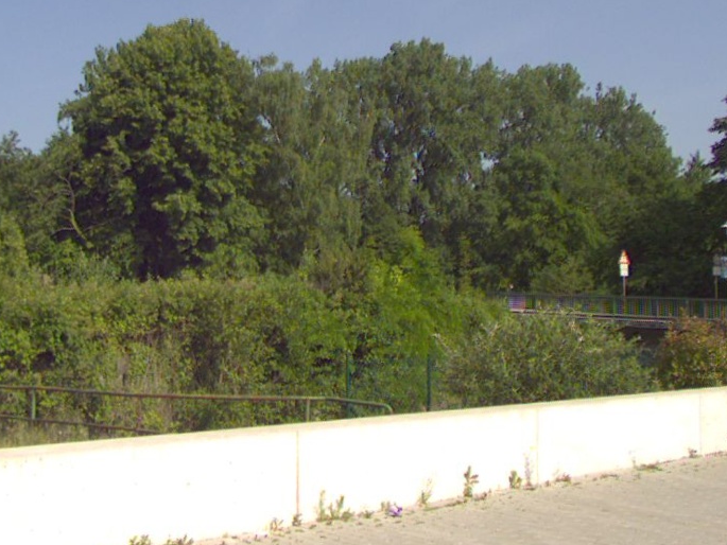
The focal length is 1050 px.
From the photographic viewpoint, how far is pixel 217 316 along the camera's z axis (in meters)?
25.1

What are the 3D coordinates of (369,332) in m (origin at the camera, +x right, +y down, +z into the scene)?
(0.09, 1.70, 31.89)

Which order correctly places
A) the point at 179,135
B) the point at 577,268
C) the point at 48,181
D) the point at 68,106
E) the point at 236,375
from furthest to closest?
the point at 577,268 → the point at 68,106 → the point at 48,181 → the point at 179,135 → the point at 236,375

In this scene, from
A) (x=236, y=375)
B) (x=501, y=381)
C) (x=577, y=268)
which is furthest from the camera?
(x=577, y=268)

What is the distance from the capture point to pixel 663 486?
8.87 m

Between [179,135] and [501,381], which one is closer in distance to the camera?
[501,381]

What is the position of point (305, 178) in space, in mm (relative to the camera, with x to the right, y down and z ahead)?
(-3709, -5505, 64925)

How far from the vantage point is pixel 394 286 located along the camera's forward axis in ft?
117

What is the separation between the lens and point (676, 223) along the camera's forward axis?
64.5m

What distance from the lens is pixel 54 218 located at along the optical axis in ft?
202

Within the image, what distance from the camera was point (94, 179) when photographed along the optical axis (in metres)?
59.8

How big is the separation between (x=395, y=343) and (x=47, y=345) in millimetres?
14278

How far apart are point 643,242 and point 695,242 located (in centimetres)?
478

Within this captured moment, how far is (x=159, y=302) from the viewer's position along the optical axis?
80.9 feet

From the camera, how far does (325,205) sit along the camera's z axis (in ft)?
203

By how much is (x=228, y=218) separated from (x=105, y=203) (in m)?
8.50

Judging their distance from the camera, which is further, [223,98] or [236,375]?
[223,98]

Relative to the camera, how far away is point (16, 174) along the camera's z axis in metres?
58.7

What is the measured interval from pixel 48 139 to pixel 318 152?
17559mm

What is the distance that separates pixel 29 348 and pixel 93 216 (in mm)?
41545

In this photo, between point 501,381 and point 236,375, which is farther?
point 236,375

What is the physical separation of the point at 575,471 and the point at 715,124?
63575 mm

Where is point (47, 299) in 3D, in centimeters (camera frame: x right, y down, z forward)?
(-629, 50, 2029)
